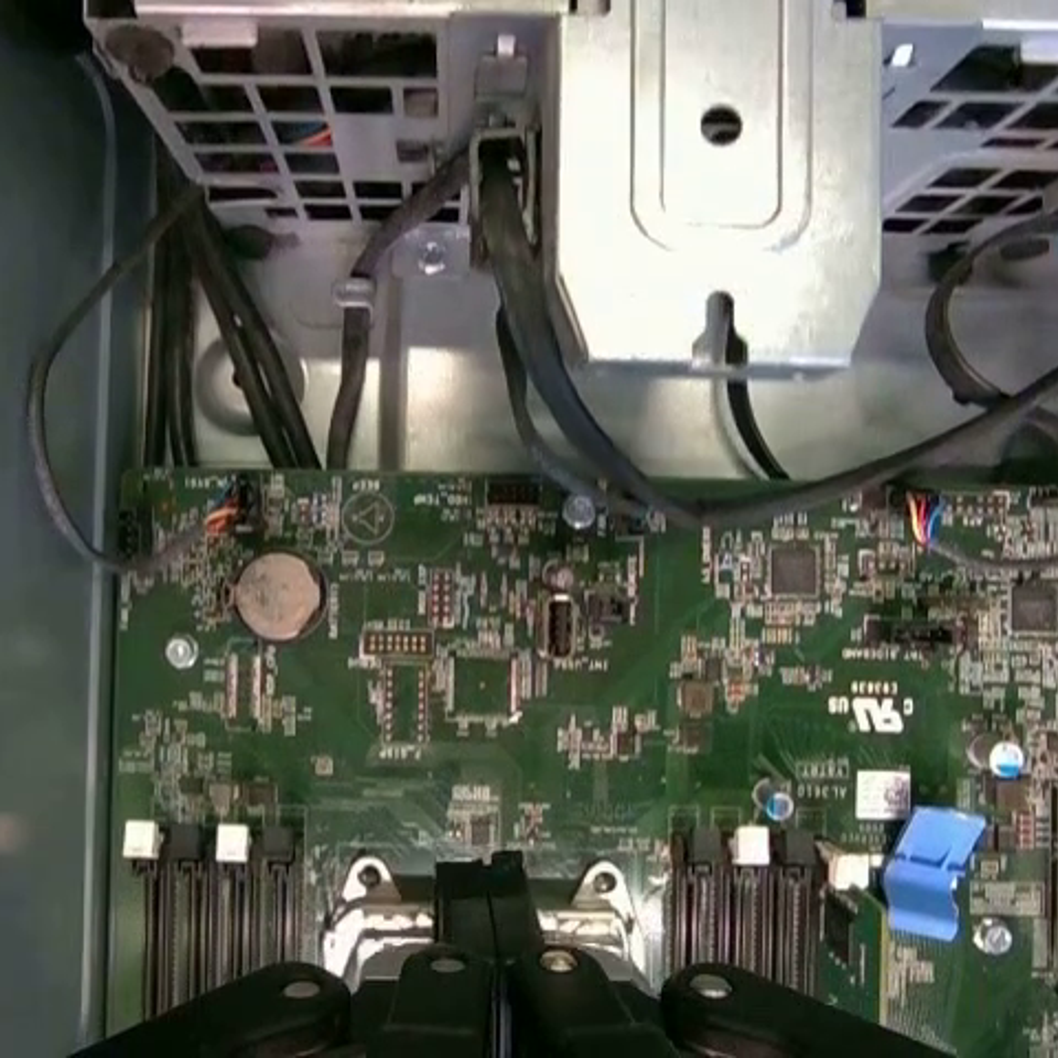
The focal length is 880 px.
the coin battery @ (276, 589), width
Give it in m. Around 0.020m, I'd say.
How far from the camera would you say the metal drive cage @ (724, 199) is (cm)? Maybe 12.8cm.
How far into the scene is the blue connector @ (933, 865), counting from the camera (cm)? It's about 20.3cm away.
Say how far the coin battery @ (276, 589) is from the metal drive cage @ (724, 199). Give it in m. Around 0.126m, point to point.
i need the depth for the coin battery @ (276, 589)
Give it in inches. Roughly 8.0in from the viewpoint.
